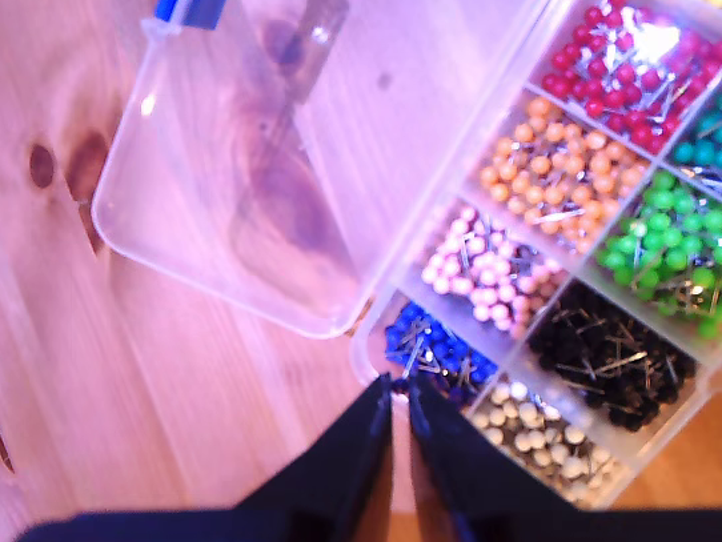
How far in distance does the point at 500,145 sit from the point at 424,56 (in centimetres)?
3.1

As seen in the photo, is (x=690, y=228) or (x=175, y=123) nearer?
(x=690, y=228)

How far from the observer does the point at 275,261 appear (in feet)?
0.568

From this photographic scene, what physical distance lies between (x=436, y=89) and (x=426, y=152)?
0.015m

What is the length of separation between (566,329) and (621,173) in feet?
0.113

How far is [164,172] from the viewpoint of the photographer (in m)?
0.189

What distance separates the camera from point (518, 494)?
0.082m

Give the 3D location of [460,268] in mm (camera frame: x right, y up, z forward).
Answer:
(23, 1, 139)

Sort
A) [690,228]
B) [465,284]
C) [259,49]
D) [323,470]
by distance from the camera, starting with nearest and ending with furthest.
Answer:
[323,470] → [690,228] → [465,284] → [259,49]

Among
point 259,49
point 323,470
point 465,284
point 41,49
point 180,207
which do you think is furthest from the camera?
point 41,49

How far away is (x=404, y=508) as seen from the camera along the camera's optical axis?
0.538ft

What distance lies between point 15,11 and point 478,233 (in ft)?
0.604

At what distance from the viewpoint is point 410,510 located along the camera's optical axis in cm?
16.3

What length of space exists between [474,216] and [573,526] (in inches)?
3.54

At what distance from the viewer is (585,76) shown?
4.79 inches

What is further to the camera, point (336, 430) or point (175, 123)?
point (175, 123)

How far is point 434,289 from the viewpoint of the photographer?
0.464ft

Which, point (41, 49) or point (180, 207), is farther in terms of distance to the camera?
point (41, 49)

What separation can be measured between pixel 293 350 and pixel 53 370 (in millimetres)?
110

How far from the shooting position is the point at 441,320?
135 millimetres

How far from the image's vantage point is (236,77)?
17.1cm

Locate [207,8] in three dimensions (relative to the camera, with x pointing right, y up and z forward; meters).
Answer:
(-0.033, 0.056, 0.129)

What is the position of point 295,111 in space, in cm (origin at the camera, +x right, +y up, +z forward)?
(-1.8, 4.3, 16.3)
